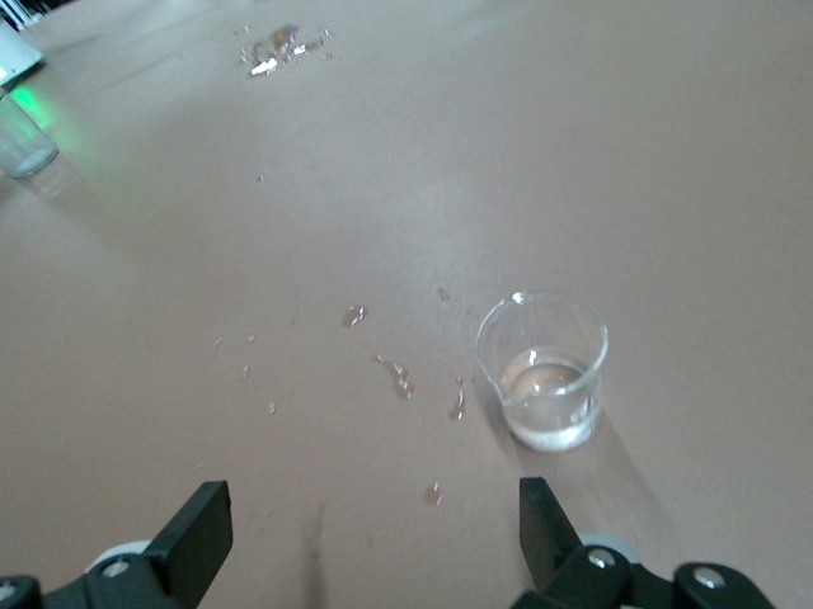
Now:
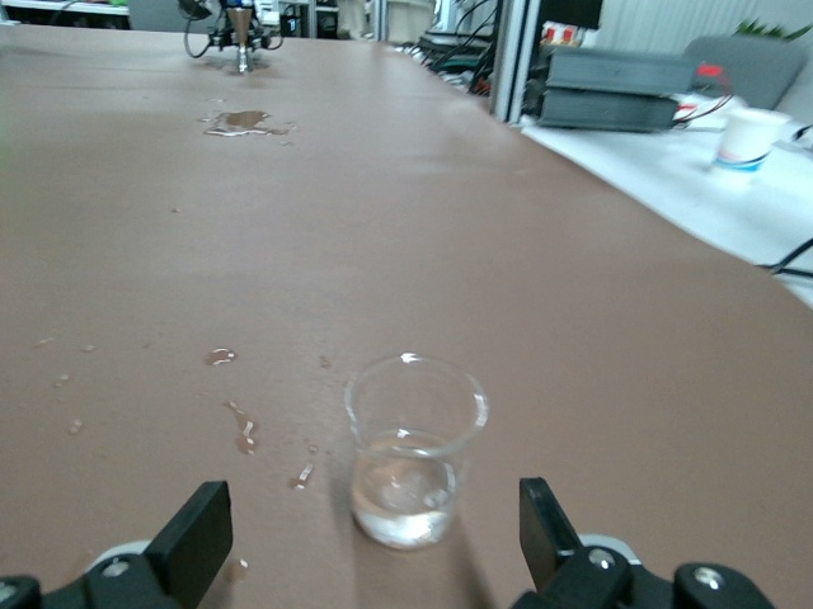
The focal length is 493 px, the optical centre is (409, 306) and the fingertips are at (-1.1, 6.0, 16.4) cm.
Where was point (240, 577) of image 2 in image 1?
[437, 499]
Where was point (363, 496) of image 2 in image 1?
[516, 420]
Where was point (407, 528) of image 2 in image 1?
[560, 439]
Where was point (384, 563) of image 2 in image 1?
[549, 466]
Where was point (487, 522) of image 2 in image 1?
[631, 412]
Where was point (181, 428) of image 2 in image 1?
[347, 389]
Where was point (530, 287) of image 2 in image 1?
[624, 143]
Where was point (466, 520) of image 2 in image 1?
[611, 414]
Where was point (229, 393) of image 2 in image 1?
[373, 348]
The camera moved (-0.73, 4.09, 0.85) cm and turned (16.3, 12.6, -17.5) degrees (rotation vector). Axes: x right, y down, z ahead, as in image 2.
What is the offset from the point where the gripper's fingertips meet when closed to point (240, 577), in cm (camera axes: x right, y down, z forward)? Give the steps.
Same point in image 1: (437, 499)
Lens distortion: small
With the camera's turn undone = (437, 499) rotated by (-16.3, -12.6, 17.5) degrees = (227, 675)
Shift in y = 675 - 577 = 98 px
Pixels from centre = 675 - 306 = 369 px
Depth = (focal length · move down - pixels from centre · move ahead) / shift = (493 · 4.09 - 369 · 0.85) / 98 = (2016.37 - 313.65) / 98 = 1702.72 / 98 = 17.4 cm
Right of the camera = (x - centre x) · depth / focal length = (240 - 409) · 17.4 / 493 = -6.0 cm
Down from the camera = (y - centre y) · depth / focal length = (577 - 306) · 17.4 / 493 = 9.6 cm
Offset = (right, down, depth) - fingertips = (-6.0, 9.6, 17.4) - (-1.1, 6.0, 16.4) = (-4.9, 3.6, 1.0) cm
If I closed now, would that point be between the fingertips? no
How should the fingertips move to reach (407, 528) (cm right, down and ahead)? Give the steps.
Same point in image 1: (560, 439)
Lens distortion: small
With the camera's turn undone = (560, 439) rotated by (-16.3, -12.6, 17.5) degrees = (387, 626)
Shift in y = 626 - 528 = 98 px
Pixels from centre = 626 - 306 = 320 px
Depth = (focal length · move down - pixels from centre · move ahead) / shift = (493 · 4.09 - 320 · 0.85) / 98 = (2016.37 - 272) / 98 = 1744.37 / 98 = 17.8 cm
Right of the camera = (x - centre x) · depth / focal length = (407 - 409) · 17.8 / 493 = -0.1 cm
Down from the camera = (y - centre y) · depth / focal length = (528 - 306) · 17.8 / 493 = 8.0 cm
Offset = (right, down, depth) - fingertips = (-0.1, 8.0, 17.8) - (-1.1, 6.0, 16.4) = (1.0, 2.0, 1.4) cm
If I closed now, would that point be between the fingertips? no
